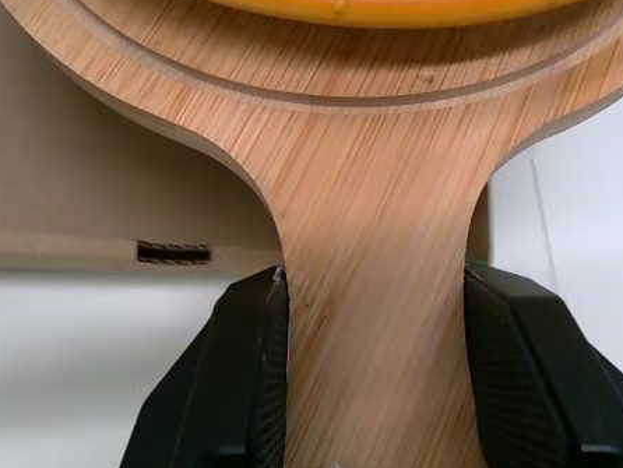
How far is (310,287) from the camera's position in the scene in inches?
3.72

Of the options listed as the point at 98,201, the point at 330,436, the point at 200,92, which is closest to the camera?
the point at 330,436

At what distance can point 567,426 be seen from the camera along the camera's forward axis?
0.192 feet

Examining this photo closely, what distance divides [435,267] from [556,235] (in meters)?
0.208

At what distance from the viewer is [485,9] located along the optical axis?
92mm

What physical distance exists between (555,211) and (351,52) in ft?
0.689

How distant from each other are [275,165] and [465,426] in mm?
56

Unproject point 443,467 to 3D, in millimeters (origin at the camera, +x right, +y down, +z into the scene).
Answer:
(21, 37, 85)

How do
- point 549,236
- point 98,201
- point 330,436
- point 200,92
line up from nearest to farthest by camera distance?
point 330,436 → point 200,92 → point 98,201 → point 549,236

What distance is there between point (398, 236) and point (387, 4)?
0.130 ft

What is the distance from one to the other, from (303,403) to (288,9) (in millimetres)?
67

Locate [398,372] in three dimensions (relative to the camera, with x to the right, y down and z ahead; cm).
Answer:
(1.4, 2.3, 8.9)

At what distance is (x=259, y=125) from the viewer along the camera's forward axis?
0.344 ft

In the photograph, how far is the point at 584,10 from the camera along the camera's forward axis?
0.105 meters

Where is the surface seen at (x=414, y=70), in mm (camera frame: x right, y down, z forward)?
(19, -31, 102)

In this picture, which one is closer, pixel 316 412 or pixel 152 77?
pixel 316 412

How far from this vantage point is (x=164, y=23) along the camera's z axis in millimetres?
111

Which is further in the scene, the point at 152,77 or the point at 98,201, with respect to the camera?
the point at 98,201

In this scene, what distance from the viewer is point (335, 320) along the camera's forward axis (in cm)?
9.3

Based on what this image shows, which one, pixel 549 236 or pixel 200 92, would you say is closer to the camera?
pixel 200 92

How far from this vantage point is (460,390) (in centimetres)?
8.8

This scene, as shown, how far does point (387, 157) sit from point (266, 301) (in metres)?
0.037

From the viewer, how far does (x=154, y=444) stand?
0.061 meters
